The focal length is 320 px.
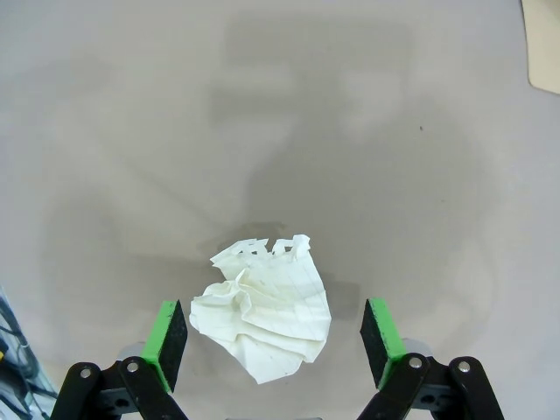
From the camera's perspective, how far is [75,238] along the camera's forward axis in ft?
0.490

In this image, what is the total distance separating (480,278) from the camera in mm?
143

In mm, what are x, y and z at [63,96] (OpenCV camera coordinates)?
(-108, -61, 124)

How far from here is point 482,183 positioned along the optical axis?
0.127 m

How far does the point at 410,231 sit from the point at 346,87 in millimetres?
70

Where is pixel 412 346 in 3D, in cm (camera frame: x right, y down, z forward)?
(4.8, 4.7, 10.3)

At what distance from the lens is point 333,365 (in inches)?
6.54

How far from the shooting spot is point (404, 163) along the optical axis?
12.7cm

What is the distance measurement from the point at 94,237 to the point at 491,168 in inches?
7.91

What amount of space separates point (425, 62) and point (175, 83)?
106 mm

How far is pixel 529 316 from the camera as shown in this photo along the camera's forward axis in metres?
0.150

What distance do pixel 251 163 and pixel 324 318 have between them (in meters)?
0.073

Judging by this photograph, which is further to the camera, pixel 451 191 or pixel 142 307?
pixel 142 307

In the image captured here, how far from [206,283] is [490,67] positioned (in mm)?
170

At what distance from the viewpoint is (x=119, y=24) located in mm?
112

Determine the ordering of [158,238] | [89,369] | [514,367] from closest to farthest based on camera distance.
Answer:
[89,369], [158,238], [514,367]

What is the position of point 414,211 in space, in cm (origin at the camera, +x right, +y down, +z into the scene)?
(5.9, -0.3, 13.4)

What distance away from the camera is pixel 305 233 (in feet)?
0.459

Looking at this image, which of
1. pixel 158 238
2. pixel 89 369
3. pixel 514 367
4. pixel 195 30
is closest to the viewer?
pixel 89 369

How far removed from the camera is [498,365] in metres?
0.165

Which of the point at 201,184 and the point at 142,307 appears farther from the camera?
the point at 142,307

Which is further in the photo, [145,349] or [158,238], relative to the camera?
[158,238]

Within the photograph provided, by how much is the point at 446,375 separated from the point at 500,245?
0.286 ft
